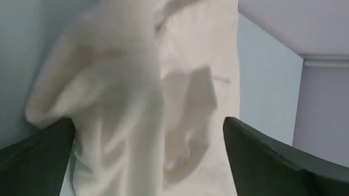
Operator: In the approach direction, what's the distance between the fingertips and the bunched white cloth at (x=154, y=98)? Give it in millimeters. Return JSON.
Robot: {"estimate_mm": 15}
